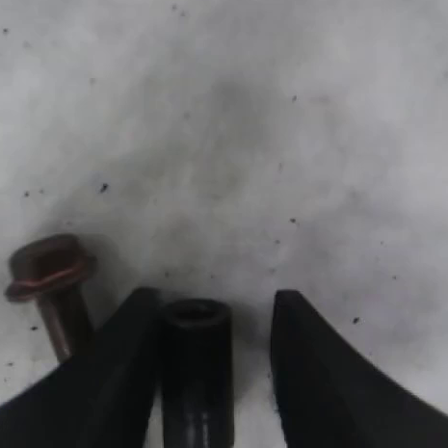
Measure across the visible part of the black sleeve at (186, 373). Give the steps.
Real size ≈ 1.7 cm
Edges: (160, 373), (232, 373)
Size in pixels = 232 - 160 = 72 px
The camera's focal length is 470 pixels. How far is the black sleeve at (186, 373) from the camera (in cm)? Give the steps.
Distance from the camera = focal length × real size / size in pixels = 470 × 1.7 / 72 = 11.1 cm
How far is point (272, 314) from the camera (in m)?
0.13
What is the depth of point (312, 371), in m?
0.08
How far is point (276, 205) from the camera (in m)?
0.12
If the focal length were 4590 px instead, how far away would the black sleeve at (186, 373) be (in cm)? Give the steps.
Distance from the camera = focal length × real size / size in pixels = 4590 × 1.7 / 72 = 108.4 cm
